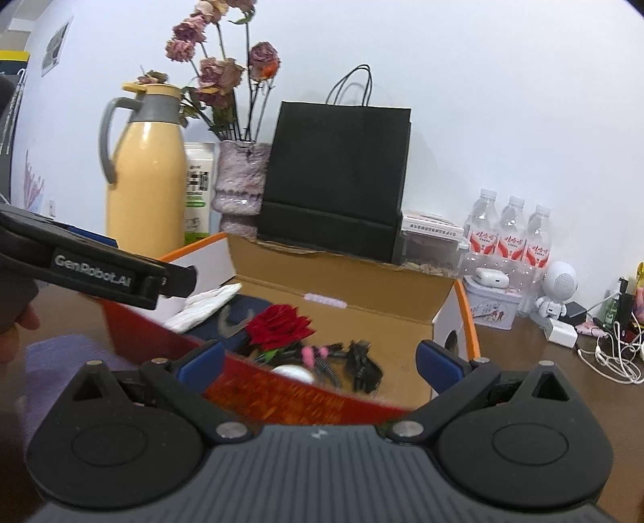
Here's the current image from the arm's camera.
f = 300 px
In the actual world, the milk carton seen at (199,188) is how far from the surface at (217,179)?
[A] 153 millimeters [B] 78 millimeters [C] 40 millimeters [D] 301 millimeters
C
In the actual world, the surface at (446,68) is how far from the surface at (208,179)?
[A] 1040 millimeters [B] 534 millimeters
B
In the actual world, the surface at (483,153) is how far from the surface at (413,370)?
[A] 986 millimeters [B] 207 millimeters [C] 451 millimeters [D] 95 millimeters
C
